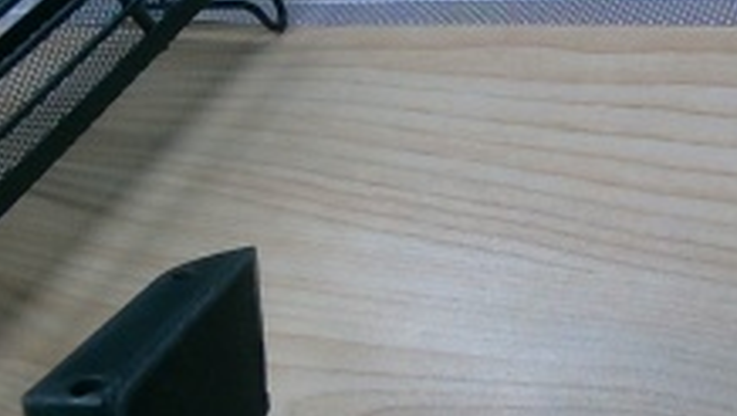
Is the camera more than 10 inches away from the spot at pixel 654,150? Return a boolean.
false
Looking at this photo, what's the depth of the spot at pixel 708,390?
approx. 11.6 centimetres
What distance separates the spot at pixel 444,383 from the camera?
approx. 13.9 centimetres
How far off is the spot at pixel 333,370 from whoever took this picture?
approx. 15.4 centimetres
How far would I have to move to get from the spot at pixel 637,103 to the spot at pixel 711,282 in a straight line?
approx. 5.4 centimetres
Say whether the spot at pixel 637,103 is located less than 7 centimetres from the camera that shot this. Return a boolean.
false
